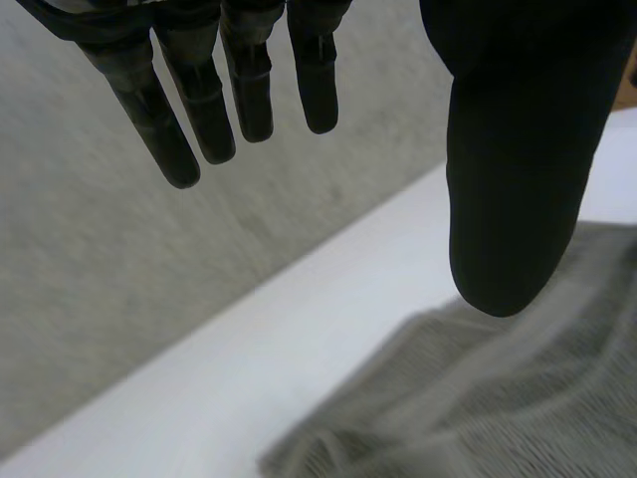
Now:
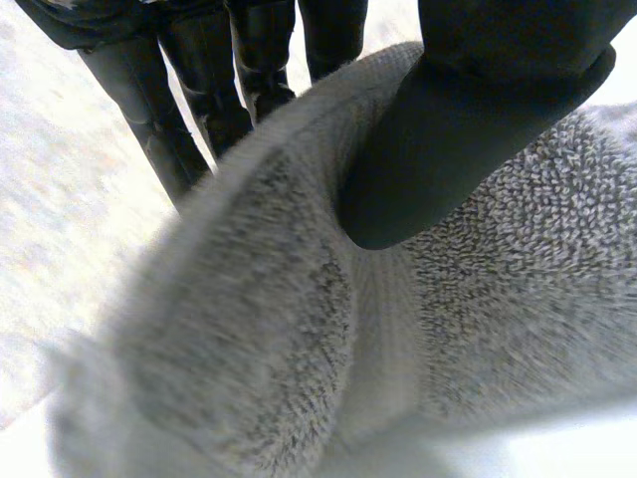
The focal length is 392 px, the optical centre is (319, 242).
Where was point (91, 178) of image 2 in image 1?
[112, 232]
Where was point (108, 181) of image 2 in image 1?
[128, 235]
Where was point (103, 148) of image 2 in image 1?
[127, 206]
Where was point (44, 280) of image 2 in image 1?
[57, 321]
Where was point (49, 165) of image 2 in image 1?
[77, 218]
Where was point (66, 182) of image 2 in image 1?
[90, 234]
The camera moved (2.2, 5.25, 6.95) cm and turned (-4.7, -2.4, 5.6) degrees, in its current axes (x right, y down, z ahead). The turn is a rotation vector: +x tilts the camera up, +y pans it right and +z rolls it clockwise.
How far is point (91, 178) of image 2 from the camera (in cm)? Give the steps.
Match in image 1: (112, 232)
Lens distortion: small
Corrected for the turn = (112, 232) rotated by (4.7, 2.4, -5.6) degrees = (130, 219)
Shift in y = 219 - 178 = 41 px
Pixels from centre = 219 - 242 = -23 px
Depth = (focal length * move down - pixels from centre * move ahead) / shift = (392 * 5.25 - (-23) * 6.95) / 41 = (2058 - (-159.85)) / 41 = 2217.85 / 41 = 54.1 cm
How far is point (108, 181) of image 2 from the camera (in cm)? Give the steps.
Match in image 1: (128, 235)
Lens distortion: small
Corrected for the turn = (128, 235) rotated by (4.7, 2.4, -5.6) degrees = (146, 221)
Shift in y = 221 - 181 = 40 px
Pixels from centre = 221 - 242 = -21 px
Depth = (focal length * move down - pixels from centre * move ahead) / shift = (392 * 5.25 - (-21) * 6.95) / 40 = (2058 - (-145.95)) / 40 = 2203.95 / 40 = 55.1 cm
